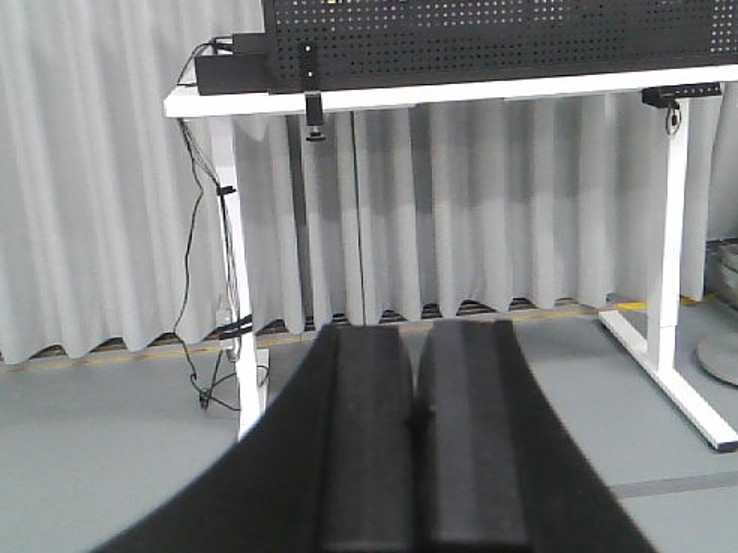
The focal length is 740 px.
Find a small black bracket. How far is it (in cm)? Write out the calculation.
Position in the image: (306, 51)
Edges: (307, 43), (316, 142)
Size in pixels = √((316 - 307)² + (142 - 43)²) = 99 px
True size ≈ 17.7 cm
Depth = focal length × true size / size in pixels = 740 × 17.7 / 99 = 132.3 cm
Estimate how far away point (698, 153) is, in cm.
223.2
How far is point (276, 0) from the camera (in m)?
1.289
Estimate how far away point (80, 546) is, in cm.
142.0
